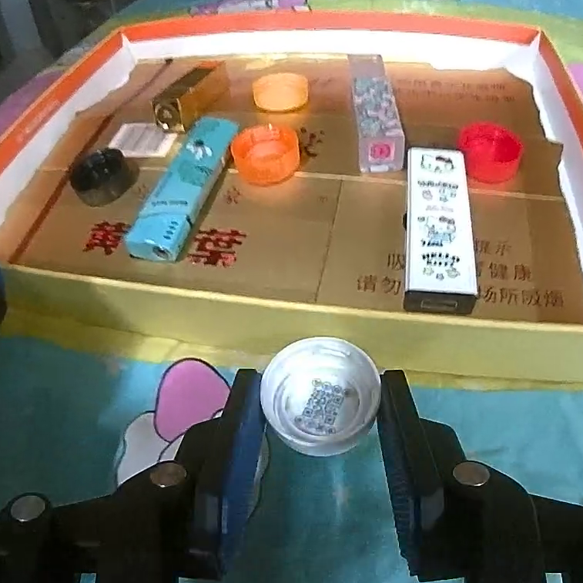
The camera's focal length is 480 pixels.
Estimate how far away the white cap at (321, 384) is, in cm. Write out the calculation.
Real span ≈ 3.1 cm
Edge pixels: (311, 456), (329, 337)
Span in pixels = √((329 - 311)² + (456 - 337)²) = 120 px
Depth = focal length · real span / span in pixels = 480 · 3.1 / 120 = 12.4 cm
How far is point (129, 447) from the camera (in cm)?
13.3
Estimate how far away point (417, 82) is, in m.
0.27
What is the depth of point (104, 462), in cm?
13.1
